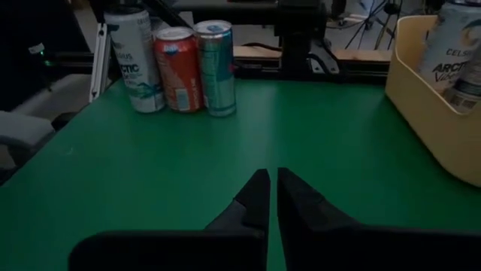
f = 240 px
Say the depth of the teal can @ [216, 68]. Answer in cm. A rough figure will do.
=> 34 cm
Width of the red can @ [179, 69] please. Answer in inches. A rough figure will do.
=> 2 in
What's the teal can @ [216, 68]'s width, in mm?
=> 45 mm
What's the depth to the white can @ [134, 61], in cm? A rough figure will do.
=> 34 cm
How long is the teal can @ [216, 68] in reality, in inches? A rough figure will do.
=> 5 in
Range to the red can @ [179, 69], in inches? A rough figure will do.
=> 14 in
